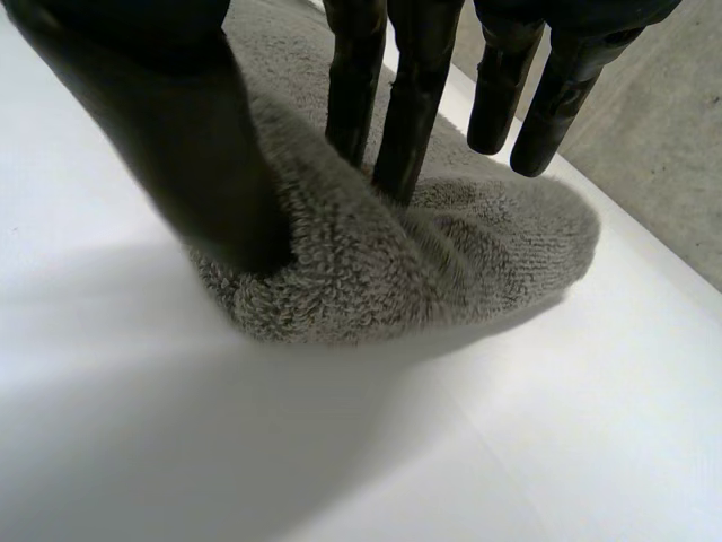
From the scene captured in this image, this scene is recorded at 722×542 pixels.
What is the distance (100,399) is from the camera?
0.471ft

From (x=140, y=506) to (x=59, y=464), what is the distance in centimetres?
2.7

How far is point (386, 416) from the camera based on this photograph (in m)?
0.182

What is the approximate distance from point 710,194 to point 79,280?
0.640 metres

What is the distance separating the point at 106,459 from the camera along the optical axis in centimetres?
13.5

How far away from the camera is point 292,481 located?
15.2 cm

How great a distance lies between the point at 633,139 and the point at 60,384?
25.90 inches

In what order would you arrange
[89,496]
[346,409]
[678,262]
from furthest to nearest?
1. [678,262]
2. [346,409]
3. [89,496]

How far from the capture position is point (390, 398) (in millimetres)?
189

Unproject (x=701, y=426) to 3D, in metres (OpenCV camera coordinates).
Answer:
(0.221, 0.102, 0.283)

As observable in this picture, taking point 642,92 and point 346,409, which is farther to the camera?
point 642,92

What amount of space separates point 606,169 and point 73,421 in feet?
2.138

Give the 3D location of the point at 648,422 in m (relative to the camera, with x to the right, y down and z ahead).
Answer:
(0.171, 0.092, 0.259)

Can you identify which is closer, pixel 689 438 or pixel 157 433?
pixel 157 433

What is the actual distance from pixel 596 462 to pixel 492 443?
6.4cm

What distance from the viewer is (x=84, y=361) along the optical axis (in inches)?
5.81

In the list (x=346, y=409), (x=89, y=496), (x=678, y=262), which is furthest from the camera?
(x=678, y=262)

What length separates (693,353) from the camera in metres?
0.354

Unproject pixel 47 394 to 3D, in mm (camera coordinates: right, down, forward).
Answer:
(-97, 40, 138)

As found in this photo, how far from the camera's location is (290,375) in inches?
7.03

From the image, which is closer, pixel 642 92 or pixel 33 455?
pixel 33 455

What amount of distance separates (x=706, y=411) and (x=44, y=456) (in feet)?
1.228

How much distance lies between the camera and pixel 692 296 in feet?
1.491
